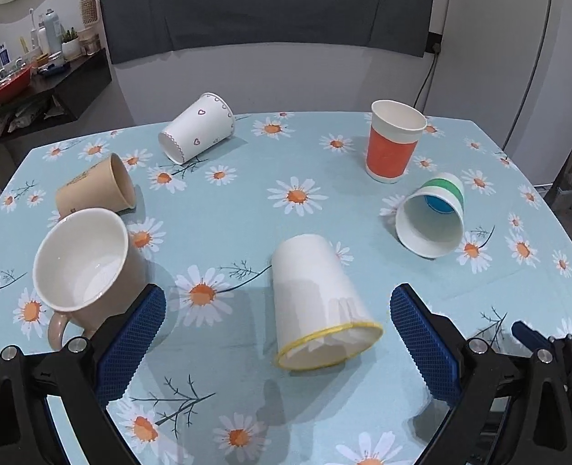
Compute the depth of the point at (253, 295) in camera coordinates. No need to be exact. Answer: Roughly 24 centimeters.
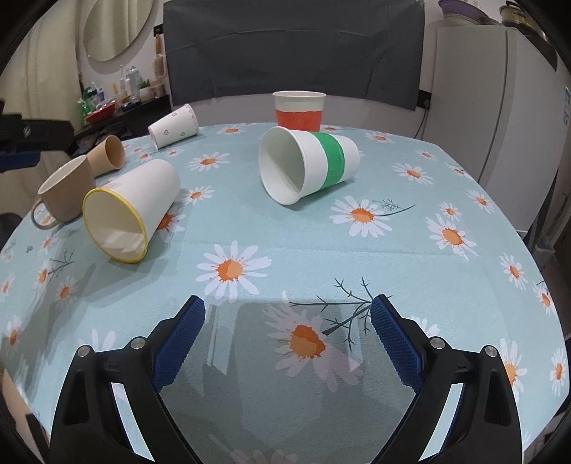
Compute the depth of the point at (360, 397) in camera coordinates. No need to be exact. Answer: Roughly 9 centimeters.
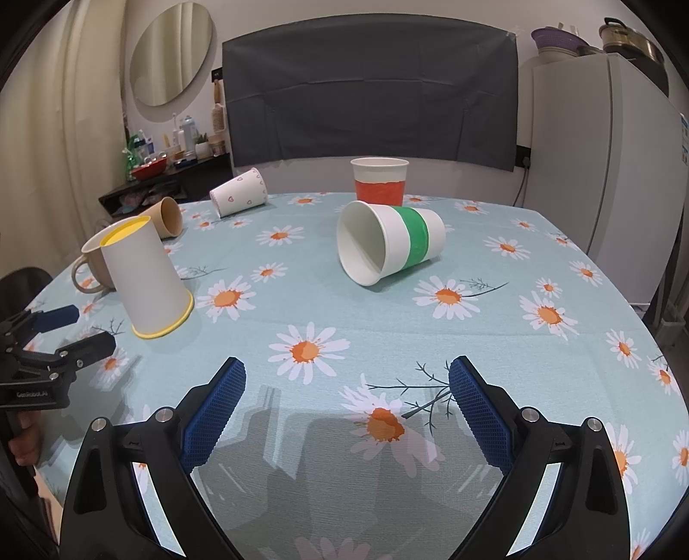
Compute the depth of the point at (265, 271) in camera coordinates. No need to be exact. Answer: Roughly 27 centimeters.
